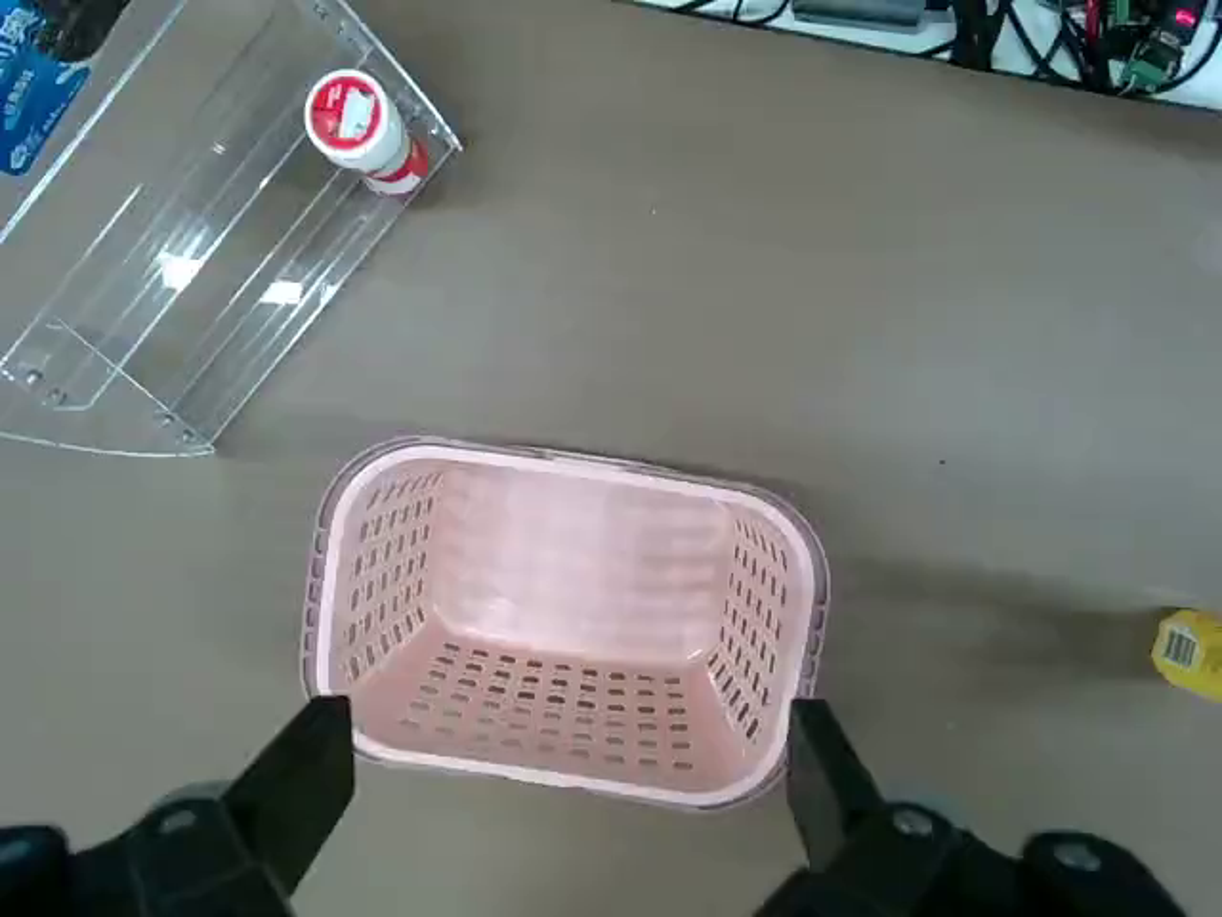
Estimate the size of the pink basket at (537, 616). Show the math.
Actual size ≈ 29.9 cm
Opposite edges: (310, 583), (818, 658)
Size in pixels = √((818 - 310)² + (658 - 583)²) = 514 px
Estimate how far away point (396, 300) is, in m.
0.582
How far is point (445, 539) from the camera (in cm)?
59.4
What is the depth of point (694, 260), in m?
0.577
